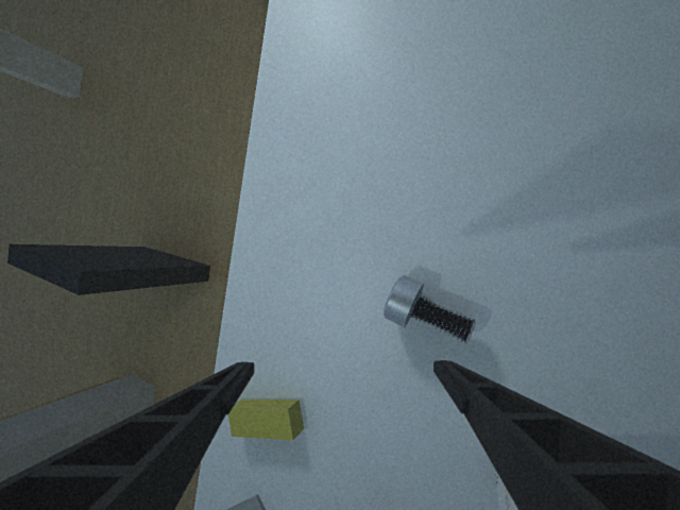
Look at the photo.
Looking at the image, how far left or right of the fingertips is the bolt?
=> right 5.7 centimeters
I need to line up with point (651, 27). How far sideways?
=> right 19.8 centimeters
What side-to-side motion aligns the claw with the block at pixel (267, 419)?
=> left 7.4 centimeters
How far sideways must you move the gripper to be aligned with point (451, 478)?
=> right 8.8 centimeters
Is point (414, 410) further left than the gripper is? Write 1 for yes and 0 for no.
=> 0
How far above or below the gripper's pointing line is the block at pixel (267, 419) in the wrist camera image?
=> down 13.1 centimeters
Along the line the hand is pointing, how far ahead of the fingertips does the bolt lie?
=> about 10.9 centimeters
